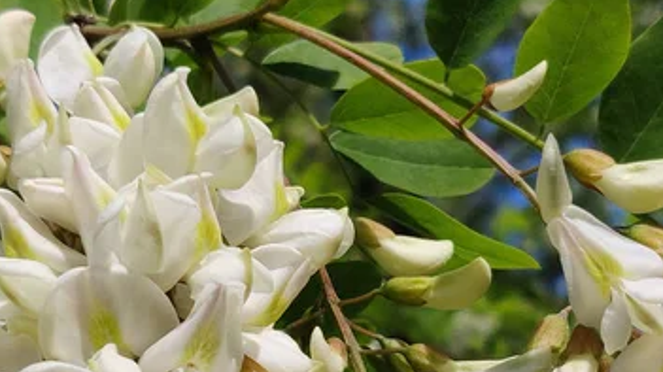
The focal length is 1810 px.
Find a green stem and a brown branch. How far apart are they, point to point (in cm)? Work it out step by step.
Green stem: pixel (439, 89), depth: about 31.7 cm
Brown branch: pixel (408, 97), depth: about 30.4 cm
Offset in the image plane: about 0.7 cm
Depth offset = 31.7 - 30.4 = 1.3 cm
Distance = sqrt(offset in the image plane^2 + depth offset^2) = sqrt(0.7^2 + 1.3^2) = 1.5 cm
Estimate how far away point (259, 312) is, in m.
0.26
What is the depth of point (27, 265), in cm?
24.8
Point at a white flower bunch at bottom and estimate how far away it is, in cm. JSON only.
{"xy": [144, 346], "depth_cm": 24.9}
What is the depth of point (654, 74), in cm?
30.7
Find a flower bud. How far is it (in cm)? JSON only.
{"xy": [633, 178], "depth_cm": 27.0}
